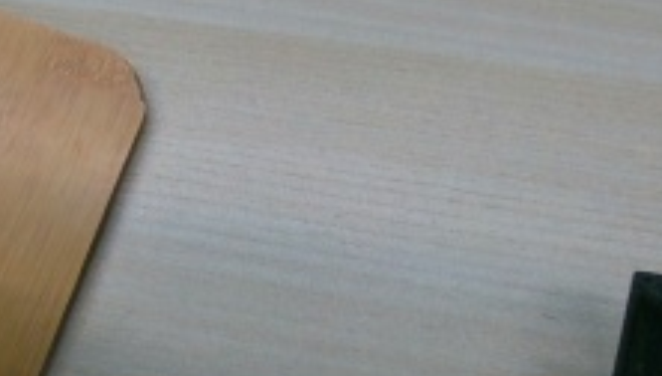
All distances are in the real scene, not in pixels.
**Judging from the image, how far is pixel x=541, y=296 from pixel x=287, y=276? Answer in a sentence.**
The direct distance between pixel x=541, y=296 and pixel x=287, y=276 works out to 42 mm.

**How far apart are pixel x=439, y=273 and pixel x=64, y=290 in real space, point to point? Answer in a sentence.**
Pixel x=64, y=290 lies at a distance from pixel x=439, y=273 of about 63 mm.

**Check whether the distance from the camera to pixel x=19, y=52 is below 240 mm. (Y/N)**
Y

